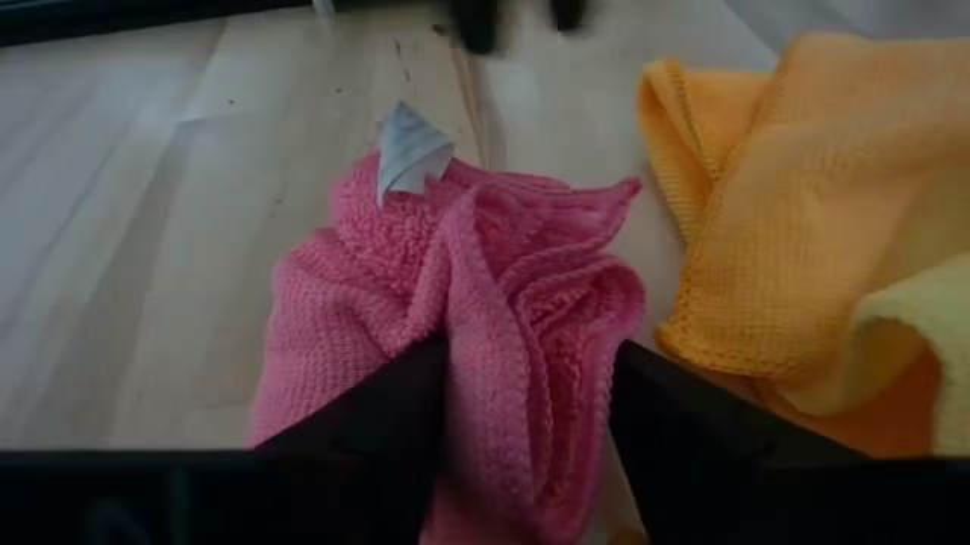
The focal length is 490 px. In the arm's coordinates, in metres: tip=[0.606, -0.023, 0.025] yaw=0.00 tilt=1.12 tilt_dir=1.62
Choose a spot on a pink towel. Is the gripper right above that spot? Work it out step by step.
Pink towel: pixel (453, 327)
Going straight down, the gripper lands at: (533, 362)
Error right in the image ≈ -0.015 m
Error up in the image ≈ -0.005 m, ignoring height (the point only appears above the landing spot because of the viewpoint)
Image right, in the arm's axes = (cos(yaw), sin(yaw)) = (cos(0.00), sin(0.00)) = (1.000, 0.000)
Image up, in the arm's axes = (-sin(yaw), cos(yaw)) = (0.000, 1.000)
Move = error right × image right + error up × image up = -0.015 × (1.000, 0.000) + (-0.005) × (0.000, 1.000) = (-0.015, -0.005) m
Target = tip + move = (0.606, -0.023) + (-0.015, -0.005) = (0.591, -0.028) m
Distance to move = √((-0.015)² + (-0.005)²) = 0.016 m
Lined up (within 0.02 m)? 0.016 < 0.02, so yes
